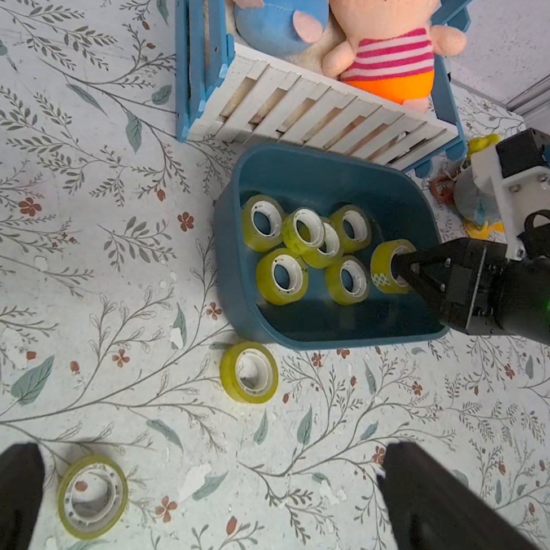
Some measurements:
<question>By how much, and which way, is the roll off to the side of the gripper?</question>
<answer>8.6cm left</answer>
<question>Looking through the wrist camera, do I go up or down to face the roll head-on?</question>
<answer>Down</answer>
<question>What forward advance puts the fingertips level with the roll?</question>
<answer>Roughly 9.3cm</answer>
